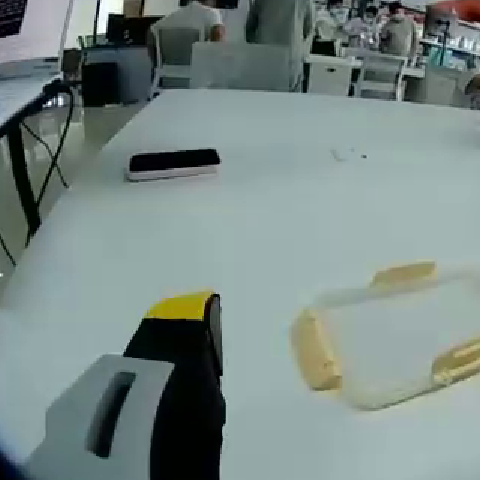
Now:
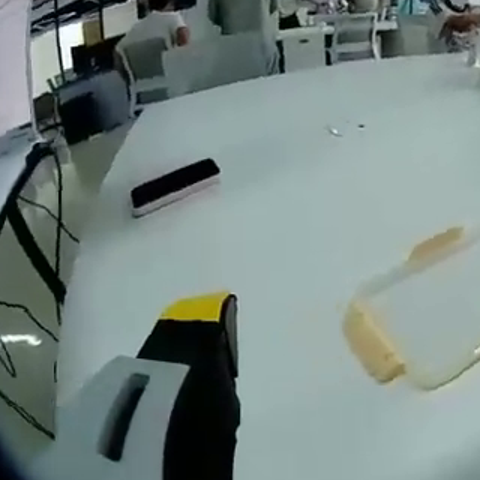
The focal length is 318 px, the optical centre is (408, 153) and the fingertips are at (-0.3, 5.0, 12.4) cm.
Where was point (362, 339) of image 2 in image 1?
[306, 345]
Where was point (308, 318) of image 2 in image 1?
[261, 313]
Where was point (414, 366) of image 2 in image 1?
[354, 384]
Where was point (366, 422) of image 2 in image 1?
[289, 425]
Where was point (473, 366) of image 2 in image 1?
[415, 398]
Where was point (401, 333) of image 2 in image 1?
[347, 349]
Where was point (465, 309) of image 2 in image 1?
[418, 343]
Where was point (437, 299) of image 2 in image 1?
[393, 326]
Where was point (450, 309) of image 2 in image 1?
[404, 338]
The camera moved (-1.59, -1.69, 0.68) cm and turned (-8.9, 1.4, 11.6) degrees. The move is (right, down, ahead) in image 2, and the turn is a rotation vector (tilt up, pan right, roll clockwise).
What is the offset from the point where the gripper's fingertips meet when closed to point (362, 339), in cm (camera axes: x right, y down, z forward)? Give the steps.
Same point in image 1: (306, 345)
Lens distortion: too large to triangulate
Estimated depth ≈ 20.7 cm
Right of the camera ≈ -3.5 cm
Down from the camera ≈ 14.0 cm
From the fingertips = (right, down, depth) − fingertips = (-3.5, 14.0, 20.7) − (-0.3, 5.0, 12.4) = (-3.2, 9.0, 8.3) cm
Between the fingers? no
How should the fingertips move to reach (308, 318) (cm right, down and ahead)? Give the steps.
Same point in image 1: (261, 313)
Lens distortion: too large to triangulate
Estimated depth ≈ 22.1 cm
Right of the camera ≈ -8.1 cm
Down from the camera ≈ 13.2 cm
From the fingertips = (right, down, depth) − fingertips = (-8.1, 13.2, 22.1) − (-0.3, 5.0, 12.4) = (-7.8, 8.2, 9.7) cm
Between the fingers? no
